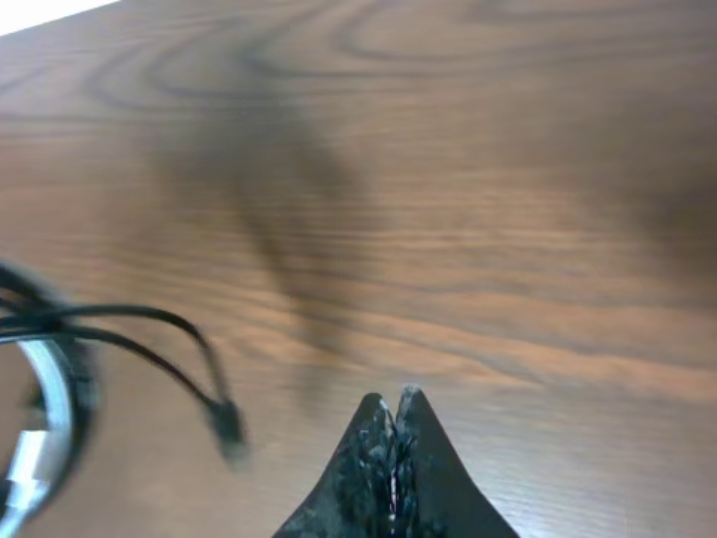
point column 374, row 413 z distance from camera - 8.3 cm.
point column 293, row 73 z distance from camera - 38.4 cm.
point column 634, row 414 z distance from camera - 23.2 cm.
